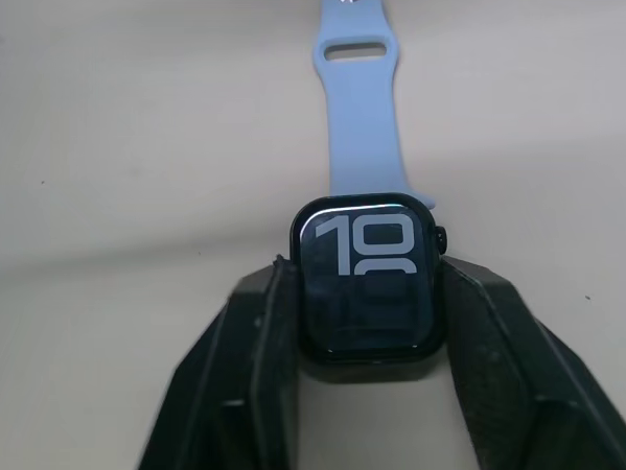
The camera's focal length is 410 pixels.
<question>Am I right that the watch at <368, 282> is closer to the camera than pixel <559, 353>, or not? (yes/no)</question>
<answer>no</answer>
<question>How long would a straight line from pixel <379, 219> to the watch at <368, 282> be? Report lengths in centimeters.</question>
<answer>roughly 1.5 centimeters</answer>
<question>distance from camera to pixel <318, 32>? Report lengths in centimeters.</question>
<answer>roughly 13.8 centimeters</answer>
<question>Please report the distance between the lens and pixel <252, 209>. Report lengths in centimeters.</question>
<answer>roughly 11.3 centimeters</answer>
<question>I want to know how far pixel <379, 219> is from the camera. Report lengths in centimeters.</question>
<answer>roughly 9.6 centimeters</answer>
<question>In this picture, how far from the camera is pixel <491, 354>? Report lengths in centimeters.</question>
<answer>roughly 6.7 centimeters</answer>
